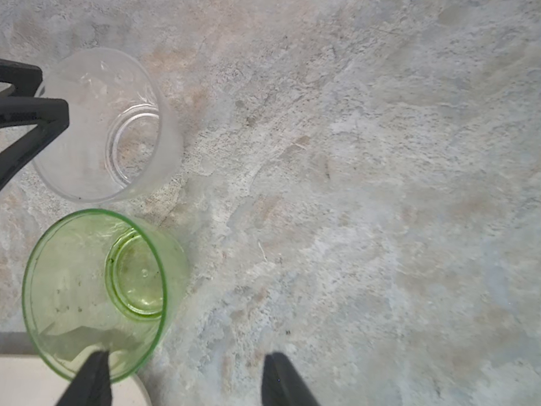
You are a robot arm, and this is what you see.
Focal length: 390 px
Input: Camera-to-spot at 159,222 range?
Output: 253 mm
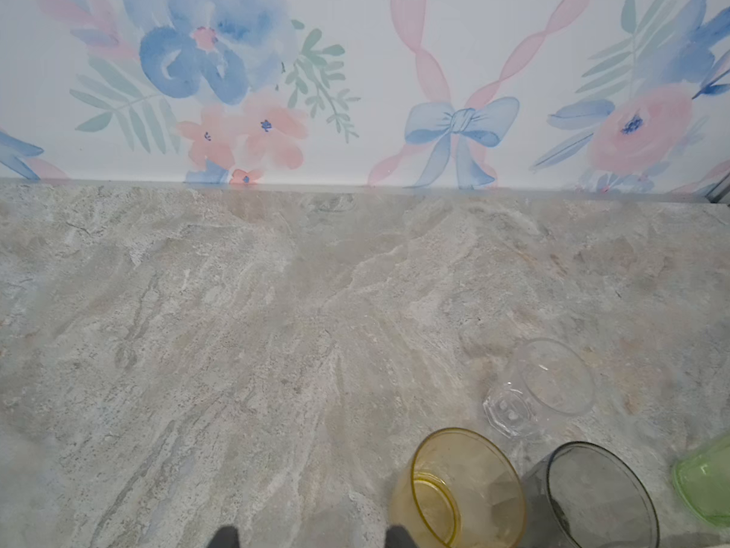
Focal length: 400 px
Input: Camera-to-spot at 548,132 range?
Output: 592 mm
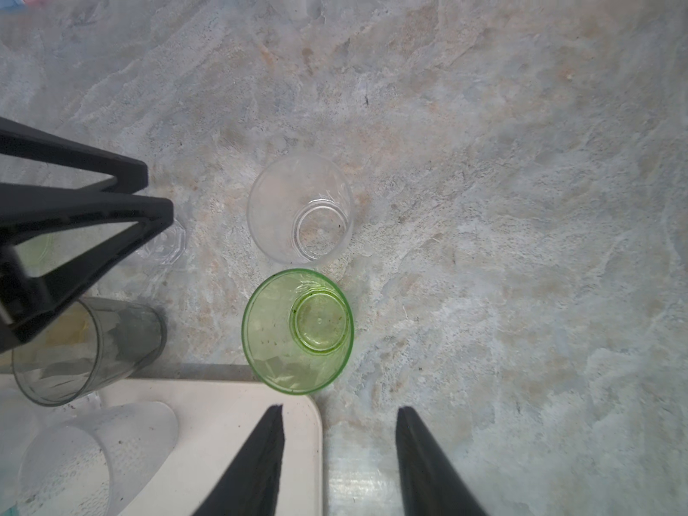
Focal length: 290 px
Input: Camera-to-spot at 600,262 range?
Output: 237 mm
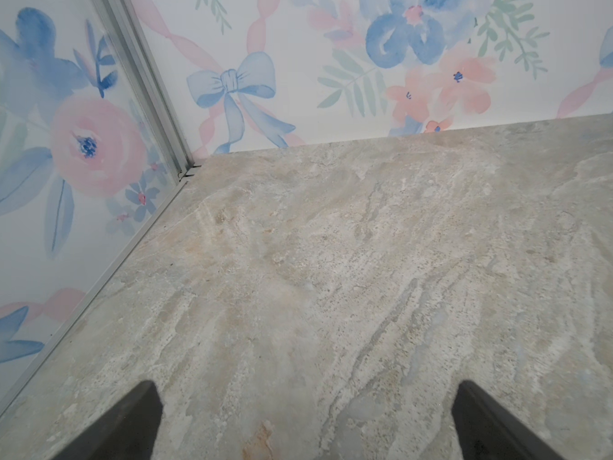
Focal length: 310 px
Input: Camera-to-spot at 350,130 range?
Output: 485 mm
